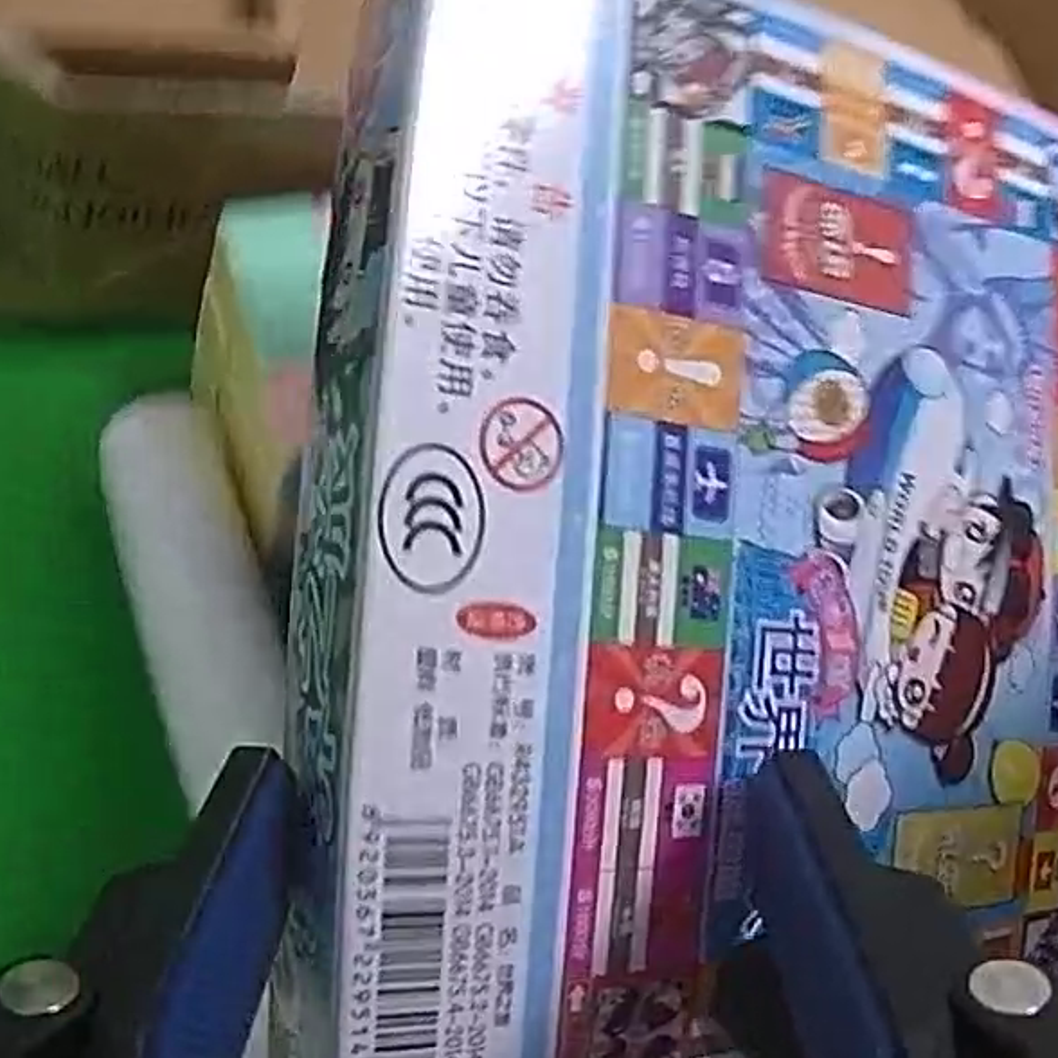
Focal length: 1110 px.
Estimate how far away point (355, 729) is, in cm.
10.4
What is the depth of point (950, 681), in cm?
13.3
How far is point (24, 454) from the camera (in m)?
0.21
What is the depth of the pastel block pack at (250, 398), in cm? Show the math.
Real span: about 5.7 cm
Edges: (241, 517), (267, 201)
Span in the image = sqrt((267 - 241)^2 + (517 - 201)^2) = 317 px
Depth = focal length * real span / span in the image = 1110 * 5.7 / 317 = 20.0 cm
